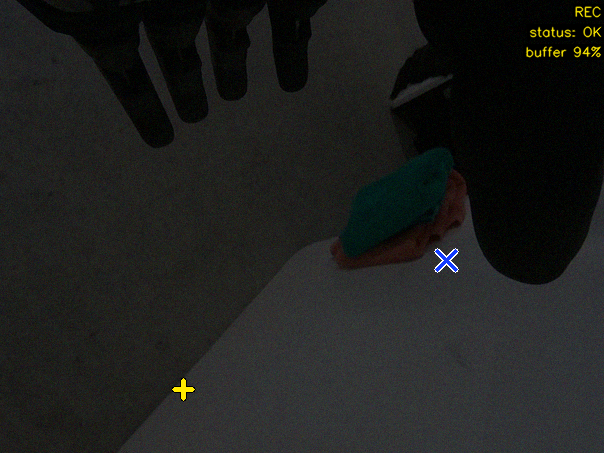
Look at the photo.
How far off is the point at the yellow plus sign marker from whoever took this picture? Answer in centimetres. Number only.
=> 64.1
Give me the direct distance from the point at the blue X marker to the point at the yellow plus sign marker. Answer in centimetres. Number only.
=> 48.9
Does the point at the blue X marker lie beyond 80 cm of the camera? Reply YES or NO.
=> NO.
